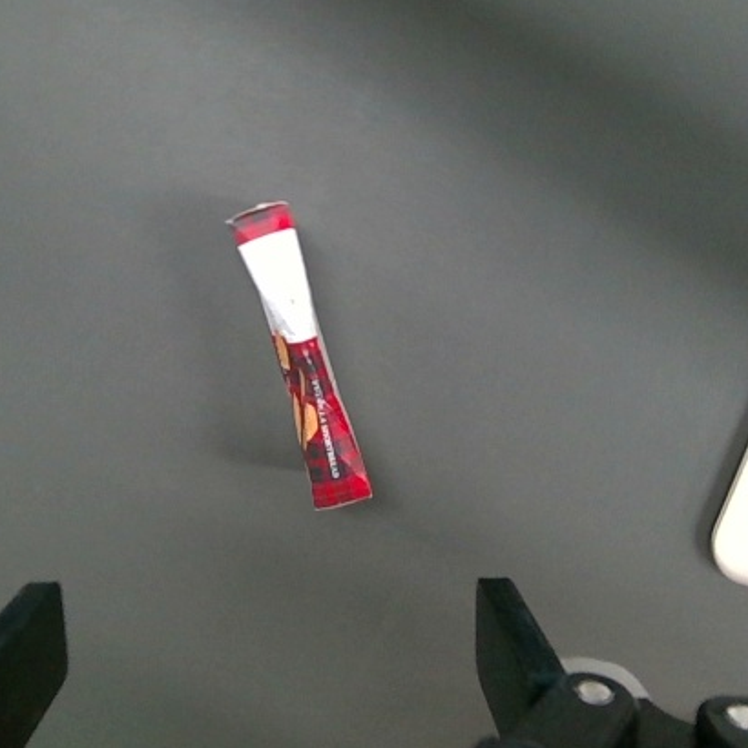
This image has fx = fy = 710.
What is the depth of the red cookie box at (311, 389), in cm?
48.9
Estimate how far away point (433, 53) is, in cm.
55.2
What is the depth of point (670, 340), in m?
0.579
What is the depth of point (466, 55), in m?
0.552
